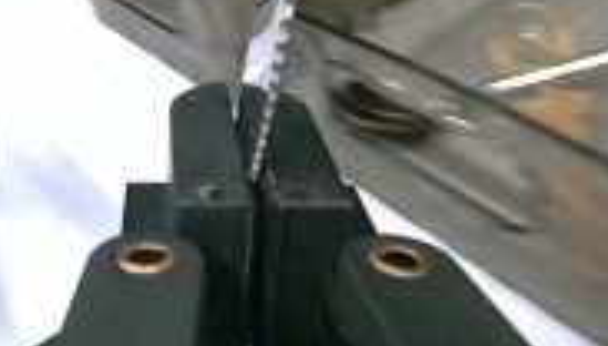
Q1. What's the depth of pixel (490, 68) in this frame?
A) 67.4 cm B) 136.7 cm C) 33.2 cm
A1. C)

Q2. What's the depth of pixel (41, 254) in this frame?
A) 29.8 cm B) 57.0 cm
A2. A)

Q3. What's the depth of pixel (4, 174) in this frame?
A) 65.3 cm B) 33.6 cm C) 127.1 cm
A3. B)

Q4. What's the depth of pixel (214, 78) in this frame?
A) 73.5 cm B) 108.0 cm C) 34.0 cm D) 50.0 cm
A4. C)

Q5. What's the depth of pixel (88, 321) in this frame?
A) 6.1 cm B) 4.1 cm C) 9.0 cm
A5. A)

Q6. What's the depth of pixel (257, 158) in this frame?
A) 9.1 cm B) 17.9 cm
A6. A)

